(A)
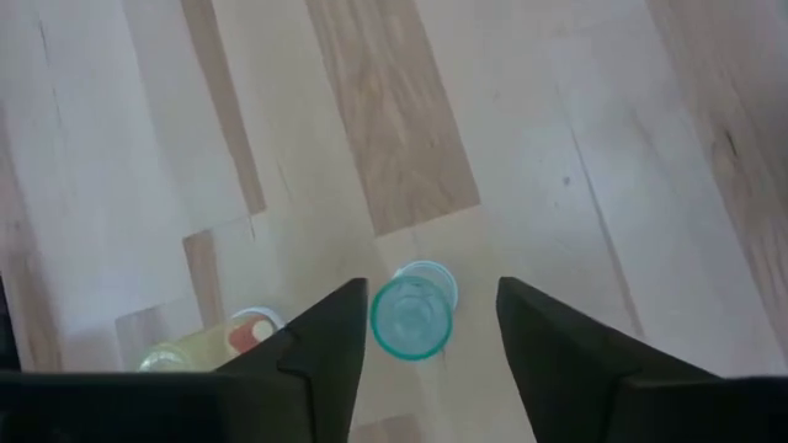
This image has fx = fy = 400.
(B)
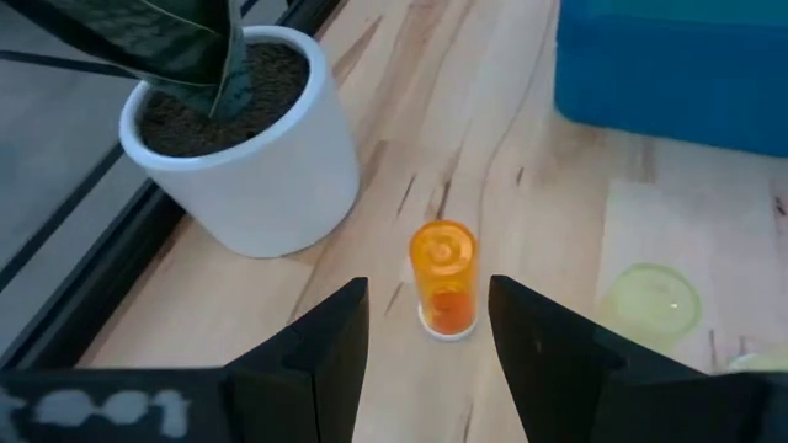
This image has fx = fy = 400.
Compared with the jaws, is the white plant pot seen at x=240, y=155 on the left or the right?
left
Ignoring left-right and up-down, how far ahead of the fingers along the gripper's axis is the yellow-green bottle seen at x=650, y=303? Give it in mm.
53 millimetres
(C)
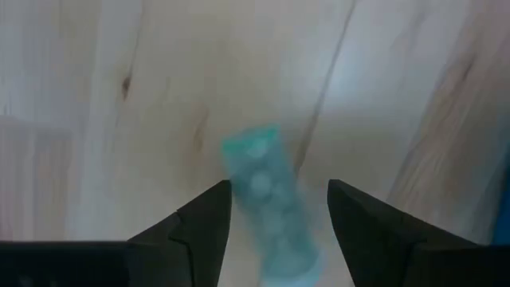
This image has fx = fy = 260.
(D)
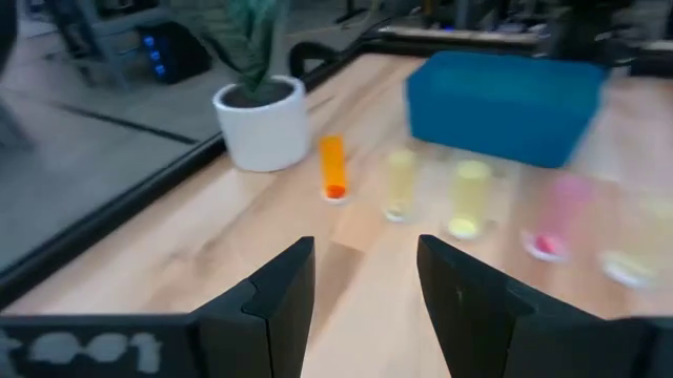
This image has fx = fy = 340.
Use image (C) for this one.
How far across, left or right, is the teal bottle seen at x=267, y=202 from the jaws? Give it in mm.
left by 5 millimetres
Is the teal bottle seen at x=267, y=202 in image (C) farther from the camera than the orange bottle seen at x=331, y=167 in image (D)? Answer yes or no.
no
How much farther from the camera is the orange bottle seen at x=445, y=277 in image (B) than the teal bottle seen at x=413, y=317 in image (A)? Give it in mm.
28 millimetres
